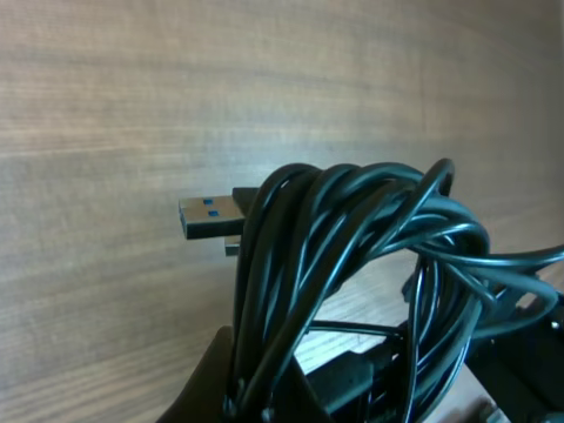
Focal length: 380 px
The image puts the spot at pixel column 85, row 181 at a depth of 0.216 m.
From the spot at pixel column 346, row 28 to the spot at pixel column 206, row 281 it is 0.265 m.
Along the camera's viewing axis, the spot at pixel column 58, row 382 is 0.204 m out.
